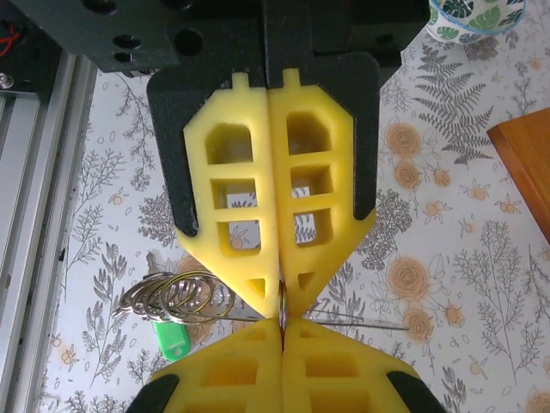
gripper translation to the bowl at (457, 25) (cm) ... right: 19.2, up: 9.6 and forward: 32.7
